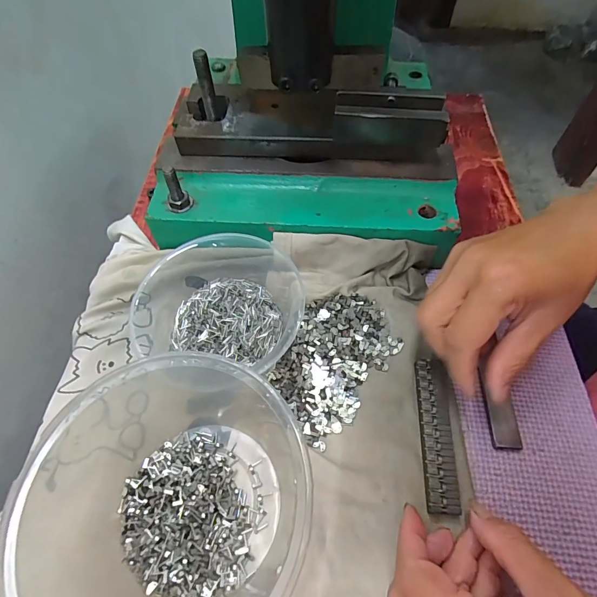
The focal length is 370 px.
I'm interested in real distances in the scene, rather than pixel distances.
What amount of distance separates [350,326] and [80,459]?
0.211 metres

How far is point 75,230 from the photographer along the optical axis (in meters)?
0.525

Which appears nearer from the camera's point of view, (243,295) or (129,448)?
(129,448)

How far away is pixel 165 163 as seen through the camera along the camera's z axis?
321 millimetres

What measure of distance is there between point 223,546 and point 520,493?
7.44 inches

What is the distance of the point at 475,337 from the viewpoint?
0.680 ft

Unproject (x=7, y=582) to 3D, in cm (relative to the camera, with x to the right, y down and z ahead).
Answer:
(-12.6, 12.3, 15.9)

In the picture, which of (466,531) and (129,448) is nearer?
(466,531)

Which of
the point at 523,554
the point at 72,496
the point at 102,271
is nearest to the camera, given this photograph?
the point at 523,554

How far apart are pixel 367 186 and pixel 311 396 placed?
177 mm

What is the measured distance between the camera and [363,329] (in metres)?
0.284

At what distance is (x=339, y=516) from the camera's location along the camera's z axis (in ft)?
0.739

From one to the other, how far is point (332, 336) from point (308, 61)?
0.207 meters

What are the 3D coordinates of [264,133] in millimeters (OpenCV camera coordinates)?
(-28, -137, 304)

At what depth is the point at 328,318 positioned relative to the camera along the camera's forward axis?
28.8 cm

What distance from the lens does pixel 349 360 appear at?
27.1 cm

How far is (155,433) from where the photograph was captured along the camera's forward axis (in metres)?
0.263

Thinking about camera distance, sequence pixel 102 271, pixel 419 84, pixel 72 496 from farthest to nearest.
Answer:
1. pixel 419 84
2. pixel 102 271
3. pixel 72 496

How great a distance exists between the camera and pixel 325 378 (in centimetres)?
26.7

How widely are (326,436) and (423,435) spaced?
6.4 cm

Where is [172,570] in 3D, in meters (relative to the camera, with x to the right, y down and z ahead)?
(-0.073, 0.157, 0.211)

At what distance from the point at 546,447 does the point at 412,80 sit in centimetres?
38.3

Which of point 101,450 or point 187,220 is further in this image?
point 187,220
